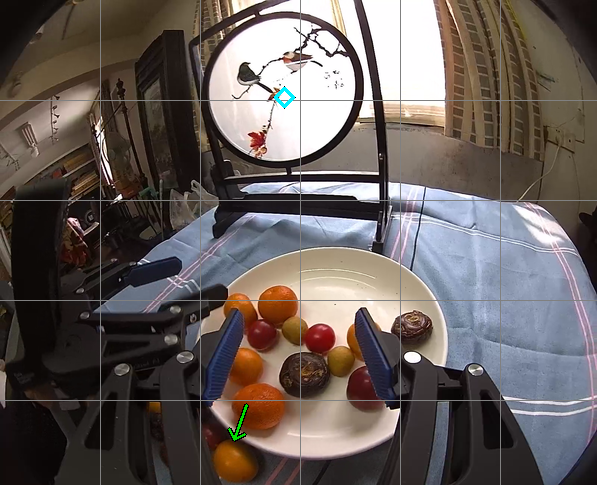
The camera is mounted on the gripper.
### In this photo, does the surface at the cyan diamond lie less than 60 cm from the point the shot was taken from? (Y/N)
Y

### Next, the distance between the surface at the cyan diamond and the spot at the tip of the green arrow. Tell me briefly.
Straight line: 46.3 cm.

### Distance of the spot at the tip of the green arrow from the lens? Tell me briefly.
Depth: 15.4 cm.

